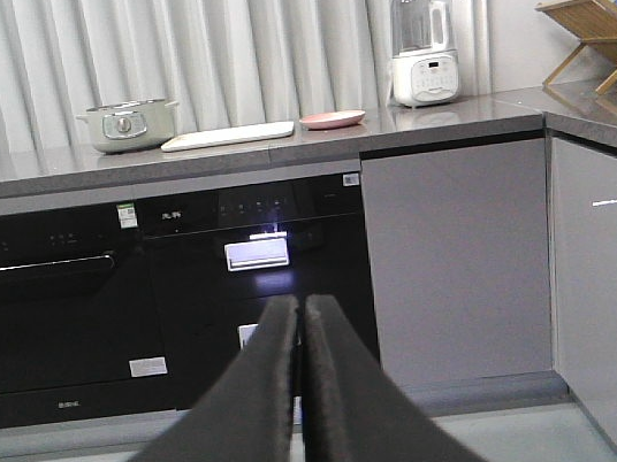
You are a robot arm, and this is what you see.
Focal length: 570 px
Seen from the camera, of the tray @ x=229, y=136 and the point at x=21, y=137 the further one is the point at x=21, y=137.
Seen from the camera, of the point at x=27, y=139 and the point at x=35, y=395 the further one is the point at x=27, y=139.
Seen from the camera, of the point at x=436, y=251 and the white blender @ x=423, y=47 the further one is the white blender @ x=423, y=47.
